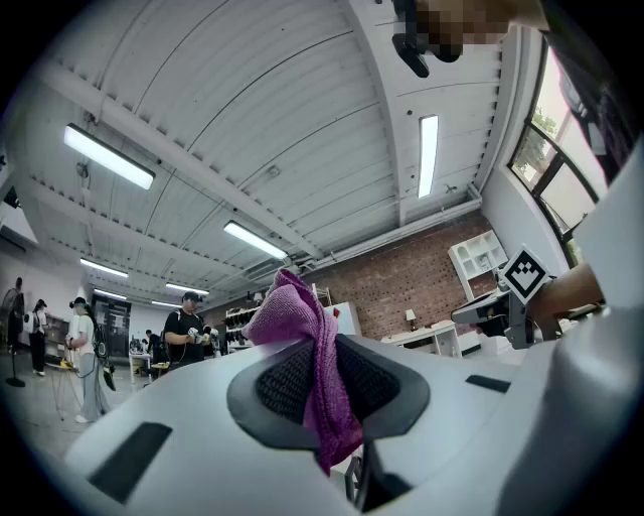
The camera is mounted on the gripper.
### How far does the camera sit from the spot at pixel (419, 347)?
Estimated at 2.16 meters.

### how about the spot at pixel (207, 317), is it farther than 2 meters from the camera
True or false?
True

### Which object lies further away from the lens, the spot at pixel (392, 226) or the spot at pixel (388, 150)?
The spot at pixel (392, 226), it's more distant.

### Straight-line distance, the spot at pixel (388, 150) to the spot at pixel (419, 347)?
~3.05 meters

